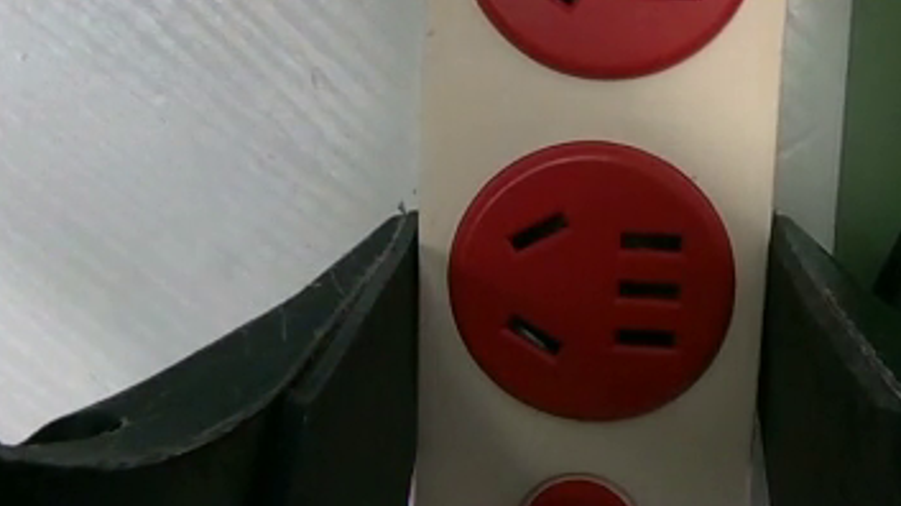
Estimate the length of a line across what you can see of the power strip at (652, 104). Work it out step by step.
True span ≈ 4.4 cm
Edges: (425, 98), (777, 108)
Span in the image = √((777 - 425)² + (108 - 98)²) = 352 px
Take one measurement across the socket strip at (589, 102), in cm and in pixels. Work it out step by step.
True span ≈ 4.4 cm
Edges: (425, 98), (777, 108)
Span in the image = √((777 - 425)² + (108 - 98)²) = 352 px
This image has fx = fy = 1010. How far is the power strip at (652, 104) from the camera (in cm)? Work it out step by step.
Distance from the camera = focal length · true span / span in the image = 1010 · 4.4 / 352 = 12.6 cm
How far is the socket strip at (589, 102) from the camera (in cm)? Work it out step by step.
Distance from the camera = focal length · true span / span in the image = 1010 · 4.4 / 352 = 12.6 cm
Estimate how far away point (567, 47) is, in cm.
12.3
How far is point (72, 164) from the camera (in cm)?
15.3
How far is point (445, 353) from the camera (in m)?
0.130
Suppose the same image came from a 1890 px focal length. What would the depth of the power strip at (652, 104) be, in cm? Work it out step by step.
Distance from the camera = focal length · true span / span in the image = 1890 · 4.4 / 352 = 23.6 cm
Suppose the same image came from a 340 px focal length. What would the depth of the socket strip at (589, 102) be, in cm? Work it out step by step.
Distance from the camera = focal length · true span / span in the image = 340 · 4.4 / 352 = 4.3 cm
